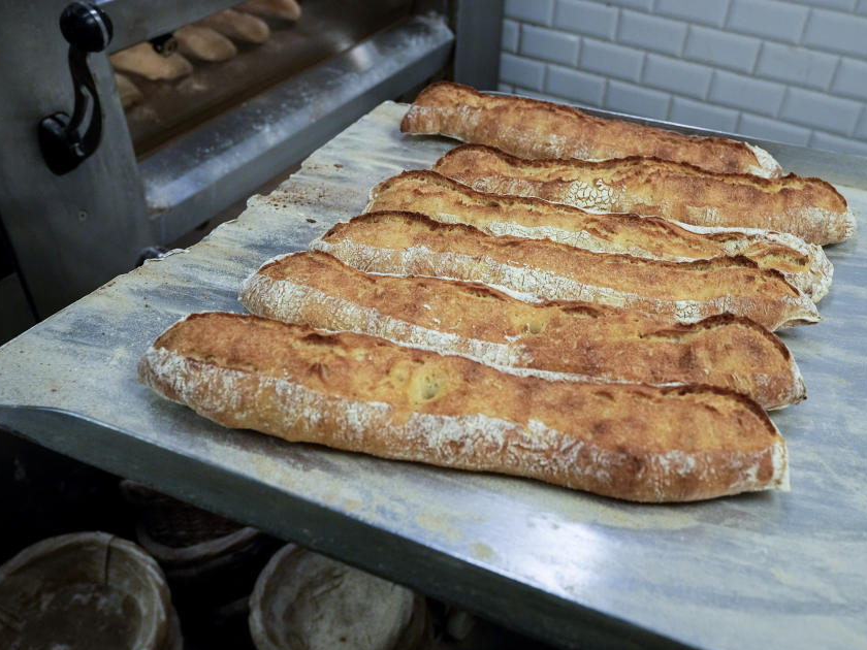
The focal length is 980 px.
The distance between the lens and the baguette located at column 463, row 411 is 738 mm.
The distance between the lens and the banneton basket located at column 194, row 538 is 1142 mm.
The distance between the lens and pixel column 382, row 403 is 742 mm.
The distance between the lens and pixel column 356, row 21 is 1382 mm.
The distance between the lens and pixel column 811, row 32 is 1393 mm.
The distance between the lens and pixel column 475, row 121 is 1108 mm.
